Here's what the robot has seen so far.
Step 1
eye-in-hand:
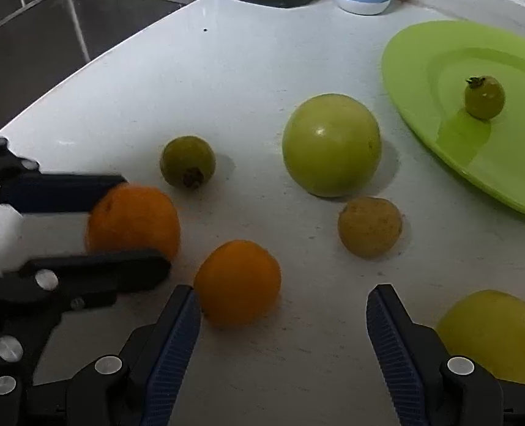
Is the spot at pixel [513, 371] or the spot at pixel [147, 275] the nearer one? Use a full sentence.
Out of the spot at pixel [513, 371] and the spot at pixel [147, 275], closest to the camera is the spot at pixel [513, 371].
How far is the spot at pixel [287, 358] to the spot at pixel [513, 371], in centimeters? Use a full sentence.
A straight line from the spot at pixel [287, 358] to the spot at pixel [513, 371] would be 8.6 cm long.
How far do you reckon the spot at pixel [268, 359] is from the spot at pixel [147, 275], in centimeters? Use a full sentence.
distance from the spot at pixel [268, 359] to the spot at pixel [147, 275] is roughly 5.9 cm
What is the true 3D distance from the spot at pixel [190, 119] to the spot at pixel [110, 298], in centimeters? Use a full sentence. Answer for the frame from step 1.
A straight line from the spot at pixel [190, 119] to the spot at pixel [110, 298] would be 14.2 cm long.
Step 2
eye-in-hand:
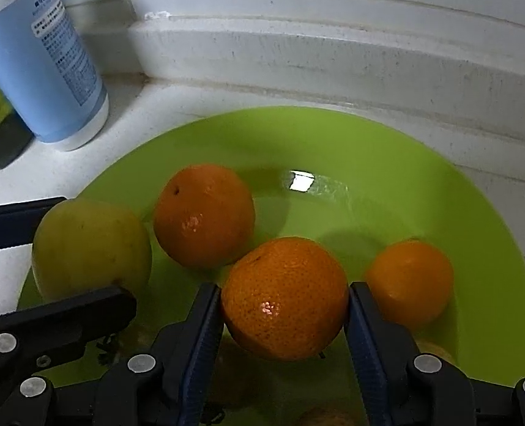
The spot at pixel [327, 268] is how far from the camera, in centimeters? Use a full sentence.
In camera coordinates, the spot at pixel [327, 268] has a depth of 10.9 cm.
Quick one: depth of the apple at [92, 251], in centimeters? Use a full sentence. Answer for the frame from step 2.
The camera sees the apple at [92, 251] at a depth of 12.2 cm.
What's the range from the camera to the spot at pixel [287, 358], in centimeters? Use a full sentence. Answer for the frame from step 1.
The depth of the spot at pixel [287, 358] is 14.5 cm.
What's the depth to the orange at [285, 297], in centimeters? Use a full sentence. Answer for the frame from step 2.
The distance from the camera to the orange at [285, 297] is 10.3 cm.
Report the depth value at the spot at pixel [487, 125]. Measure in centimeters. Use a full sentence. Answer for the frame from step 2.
Relative to the camera, the spot at pixel [487, 125] sits at a depth of 17.6 cm.
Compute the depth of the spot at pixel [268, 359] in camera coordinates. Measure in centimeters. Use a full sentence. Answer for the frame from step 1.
The depth of the spot at pixel [268, 359] is 14.5 cm.
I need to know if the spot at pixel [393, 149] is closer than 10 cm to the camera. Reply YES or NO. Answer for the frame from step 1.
NO
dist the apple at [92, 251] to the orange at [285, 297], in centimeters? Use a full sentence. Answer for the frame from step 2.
The Euclidean distance from the apple at [92, 251] to the orange at [285, 297] measures 6.9 cm.
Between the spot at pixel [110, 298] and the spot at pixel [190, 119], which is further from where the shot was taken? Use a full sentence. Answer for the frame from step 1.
Of the spot at pixel [190, 119] and the spot at pixel [110, 298], the one with the larger depth is the spot at pixel [190, 119].
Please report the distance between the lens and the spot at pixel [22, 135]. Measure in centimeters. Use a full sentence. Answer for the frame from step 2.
The spot at pixel [22, 135] is at a depth of 23.9 cm.
